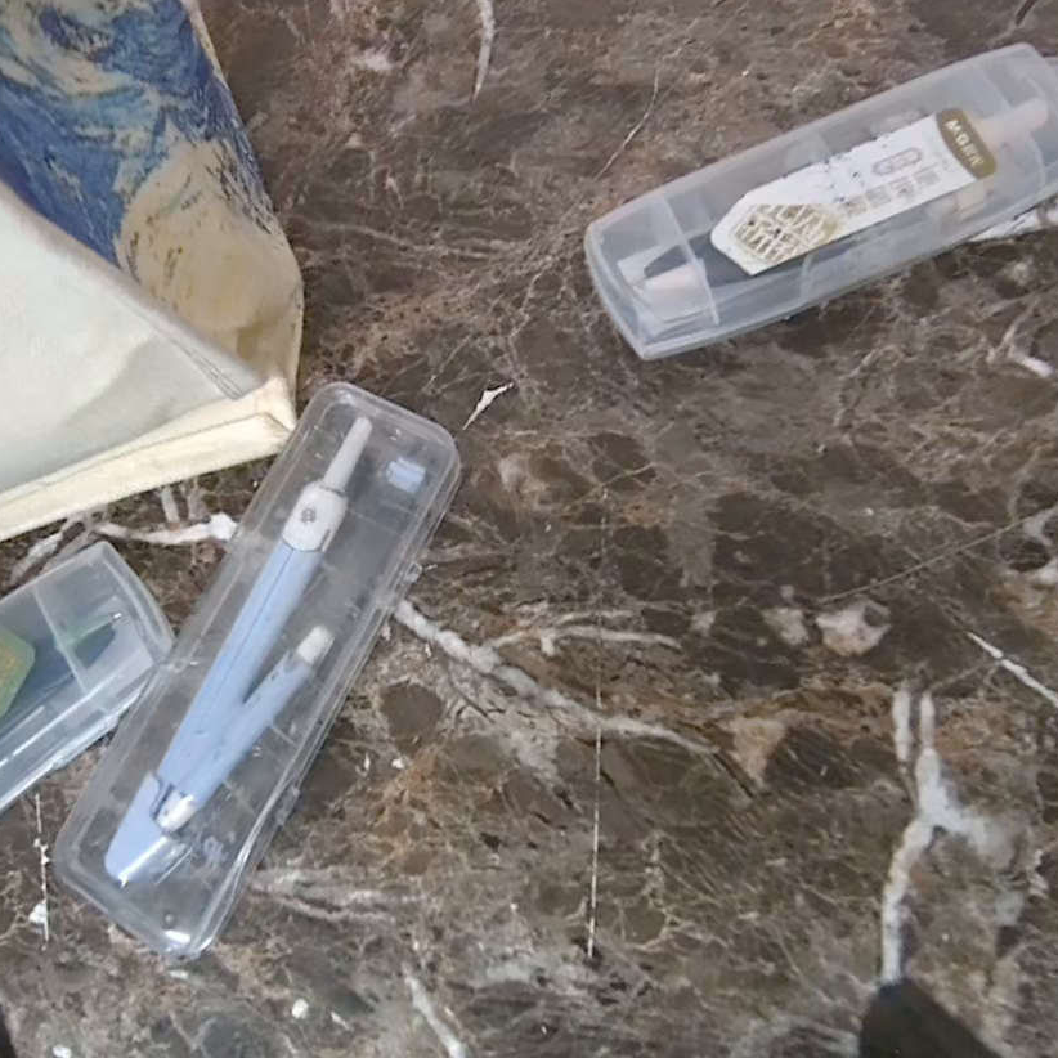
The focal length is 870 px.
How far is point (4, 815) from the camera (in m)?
0.234
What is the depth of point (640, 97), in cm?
27.0
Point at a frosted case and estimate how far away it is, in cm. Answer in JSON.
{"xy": [184, 802], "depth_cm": 21.4}
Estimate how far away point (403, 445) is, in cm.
23.3
